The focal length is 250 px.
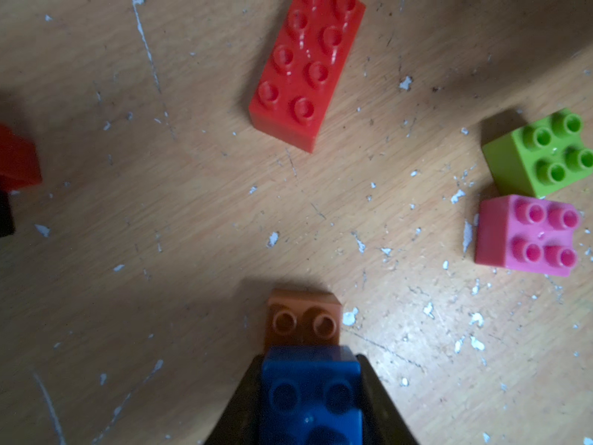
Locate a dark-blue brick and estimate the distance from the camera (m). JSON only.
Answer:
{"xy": [311, 388], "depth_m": 0.073}

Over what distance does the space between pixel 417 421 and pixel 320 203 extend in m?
0.113

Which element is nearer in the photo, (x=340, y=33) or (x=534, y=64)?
(x=340, y=33)

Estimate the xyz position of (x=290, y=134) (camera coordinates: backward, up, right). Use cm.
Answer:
(-11.3, 3.7, -0.2)

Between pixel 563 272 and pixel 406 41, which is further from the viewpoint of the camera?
pixel 406 41

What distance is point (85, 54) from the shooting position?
125 millimetres

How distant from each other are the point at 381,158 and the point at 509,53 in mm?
93

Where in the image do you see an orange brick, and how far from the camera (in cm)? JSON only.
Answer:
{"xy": [302, 320], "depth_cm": 9.6}

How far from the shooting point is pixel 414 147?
0.423ft

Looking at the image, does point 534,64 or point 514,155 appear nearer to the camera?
point 514,155

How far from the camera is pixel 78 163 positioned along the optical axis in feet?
0.401

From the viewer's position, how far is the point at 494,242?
11.6 cm

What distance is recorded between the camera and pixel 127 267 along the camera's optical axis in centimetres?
12.1

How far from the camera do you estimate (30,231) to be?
0.120 m

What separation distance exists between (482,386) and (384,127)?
5.32 inches

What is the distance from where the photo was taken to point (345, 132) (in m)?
0.128

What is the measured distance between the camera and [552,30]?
0.446ft

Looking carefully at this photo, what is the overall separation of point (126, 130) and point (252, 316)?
0.104 m

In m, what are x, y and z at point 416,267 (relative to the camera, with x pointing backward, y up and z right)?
(-0.126, -0.022, 0.062)
